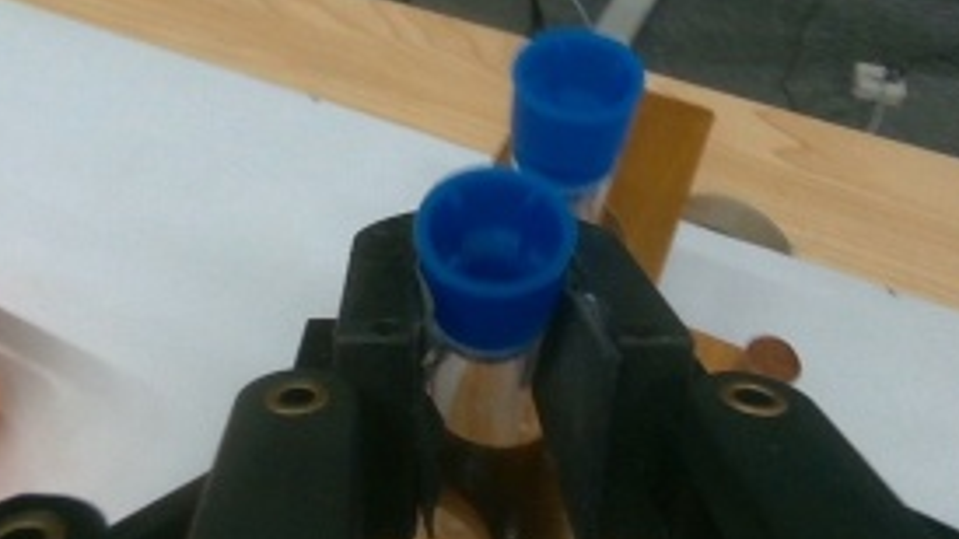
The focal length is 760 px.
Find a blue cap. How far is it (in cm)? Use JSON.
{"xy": [579, 71], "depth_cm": 9.6}
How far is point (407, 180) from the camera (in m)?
0.26
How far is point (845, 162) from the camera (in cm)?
29.1
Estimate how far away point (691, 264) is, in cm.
23.4
